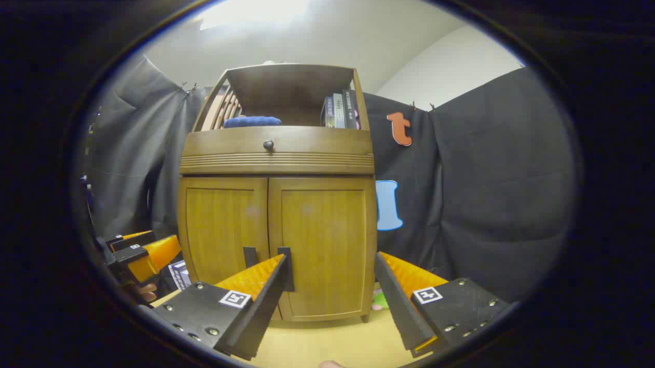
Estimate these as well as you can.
Prompt: More than 30 centimetres between the camera and the open shelf? Answer in JSON.
Response: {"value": true}

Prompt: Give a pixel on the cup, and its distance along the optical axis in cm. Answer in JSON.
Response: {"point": null, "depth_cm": null}

Prompt: So how far away from us is the folded blue cloth in this picture in cm? A rough figure will do. Answer in JSON.
Response: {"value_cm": 43}

Prompt: Locate the wooden shoe cabinet and estimate the distance from the camera (cm). Answer in JSON.
Response: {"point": [276, 204], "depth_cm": 38}

Prompt: Find the round dark knob. Give the pixel, then the depth in cm. Answer in JSON.
Response: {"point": [268, 144], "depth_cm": 38}

